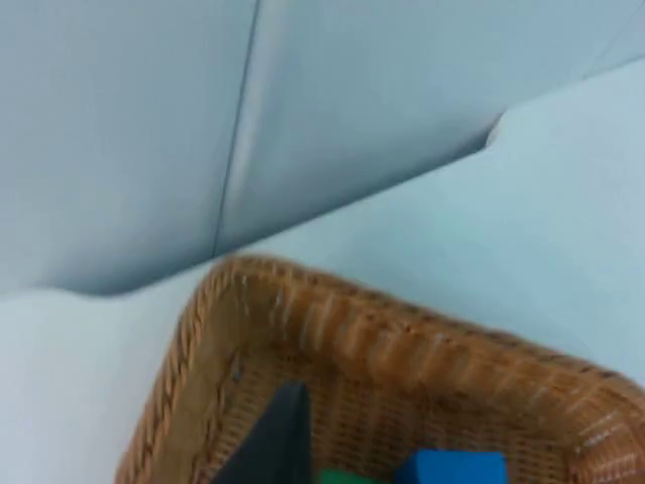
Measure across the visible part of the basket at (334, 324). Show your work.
Actual size: about 26.1 cm
Edge pixels: (160, 370), (605, 370)
Size in the image = 605 - 160 = 445 px
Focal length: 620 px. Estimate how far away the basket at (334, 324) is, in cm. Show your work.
Depth = focal length * actual size / size in the image = 620 * 26.1 / 445 = 36.4 cm
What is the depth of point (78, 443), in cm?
35.2
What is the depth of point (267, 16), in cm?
29.4
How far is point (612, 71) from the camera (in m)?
0.643
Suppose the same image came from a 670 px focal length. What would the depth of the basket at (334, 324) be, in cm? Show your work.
Depth = focal length * actual size / size in the image = 670 * 26.1 / 445 = 39.3 cm
